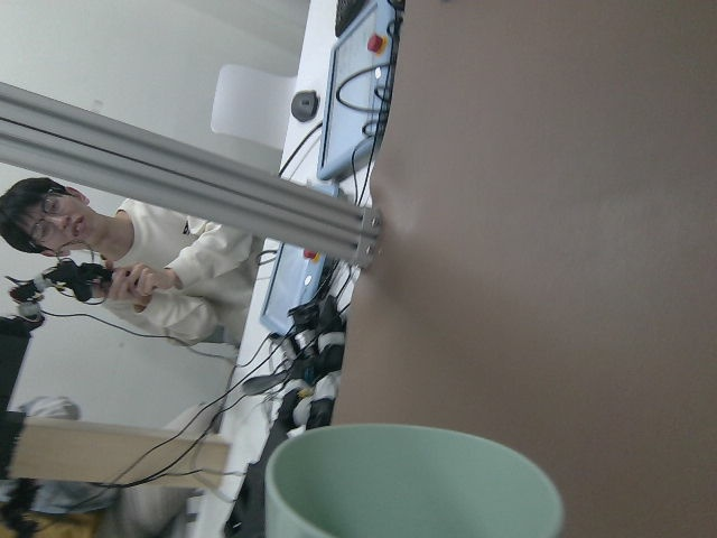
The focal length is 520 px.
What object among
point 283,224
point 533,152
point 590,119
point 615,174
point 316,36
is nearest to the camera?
point 615,174

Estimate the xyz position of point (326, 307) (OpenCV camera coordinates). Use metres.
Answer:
(-0.053, 0.058, 0.847)

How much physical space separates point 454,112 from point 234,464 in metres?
0.865

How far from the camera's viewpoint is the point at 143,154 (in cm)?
48.5

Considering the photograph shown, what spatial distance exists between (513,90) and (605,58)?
93 millimetres

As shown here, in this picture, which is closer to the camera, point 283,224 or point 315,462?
point 315,462

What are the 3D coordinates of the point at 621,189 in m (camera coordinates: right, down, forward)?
(0.176, -0.055, 0.349)

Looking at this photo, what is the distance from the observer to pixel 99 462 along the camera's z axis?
3.379 ft

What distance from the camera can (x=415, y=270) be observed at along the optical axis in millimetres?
533

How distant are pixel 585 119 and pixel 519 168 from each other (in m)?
0.066

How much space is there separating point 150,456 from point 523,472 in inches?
42.53

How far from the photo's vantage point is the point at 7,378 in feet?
3.162

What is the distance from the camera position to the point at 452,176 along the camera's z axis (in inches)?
20.35

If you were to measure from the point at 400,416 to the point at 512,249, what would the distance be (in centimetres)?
19.1

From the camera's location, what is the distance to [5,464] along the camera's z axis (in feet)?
3.119

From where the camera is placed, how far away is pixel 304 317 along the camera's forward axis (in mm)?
852

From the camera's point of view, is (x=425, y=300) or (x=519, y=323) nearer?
(x=519, y=323)

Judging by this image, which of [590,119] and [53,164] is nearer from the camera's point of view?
[590,119]

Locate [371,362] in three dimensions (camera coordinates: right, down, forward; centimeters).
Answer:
(1.3, 9.7, 56.1)

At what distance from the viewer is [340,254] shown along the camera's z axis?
1.930ft

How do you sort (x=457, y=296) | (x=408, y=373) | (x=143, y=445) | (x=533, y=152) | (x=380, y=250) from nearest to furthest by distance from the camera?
(x=533, y=152)
(x=457, y=296)
(x=408, y=373)
(x=380, y=250)
(x=143, y=445)

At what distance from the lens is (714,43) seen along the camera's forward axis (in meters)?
0.316

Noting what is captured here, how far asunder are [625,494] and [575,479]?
3.4 cm
